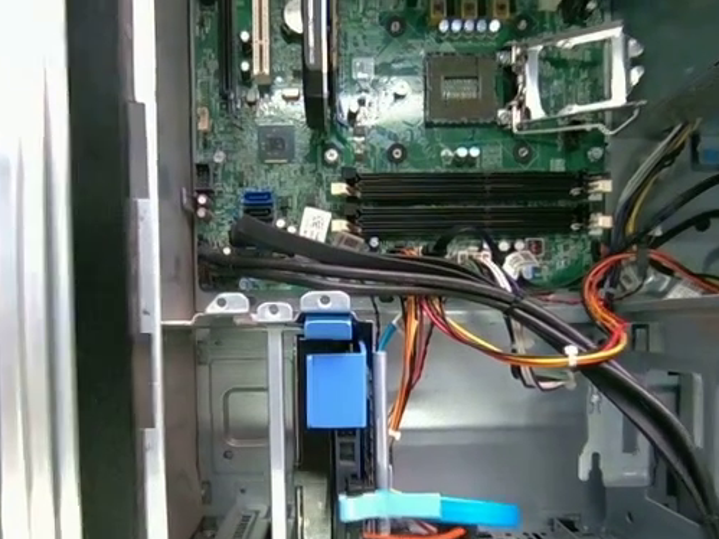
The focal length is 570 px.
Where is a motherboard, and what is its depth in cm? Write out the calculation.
Location: (353, 128)
Endpoints: (196, 143), (604, 143)
Size in the image = 604 - 196 = 408 px
Physical size ≈ 24.2 cm
Depth = focal length · physical size / size in the image = 570 · 24.2 / 408 = 33.8 cm
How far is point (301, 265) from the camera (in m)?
0.271
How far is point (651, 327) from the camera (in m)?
0.297
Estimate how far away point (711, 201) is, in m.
0.348
